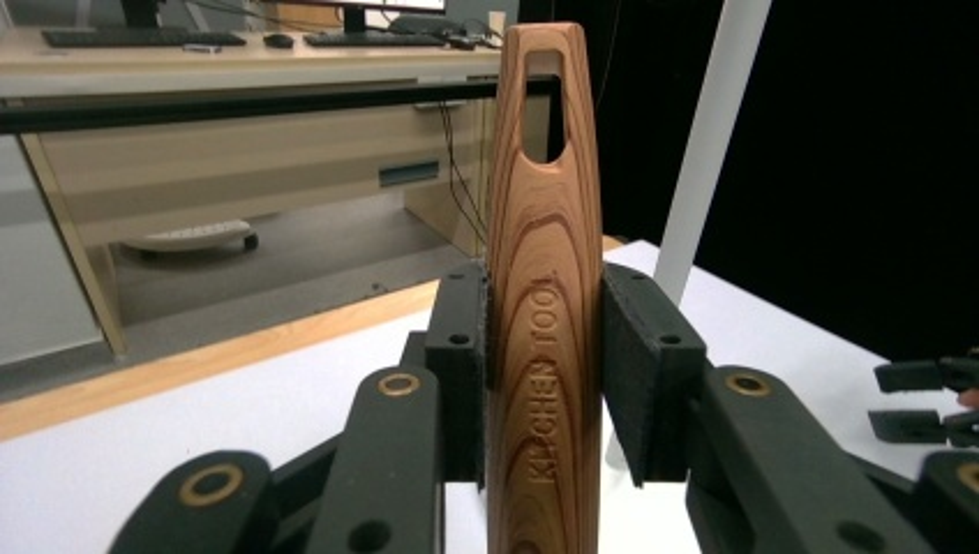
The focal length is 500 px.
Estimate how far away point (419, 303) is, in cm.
57.3
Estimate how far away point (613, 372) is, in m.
0.092
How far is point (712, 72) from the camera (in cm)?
24.6
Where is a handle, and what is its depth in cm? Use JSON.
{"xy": [543, 287], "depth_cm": 9.3}
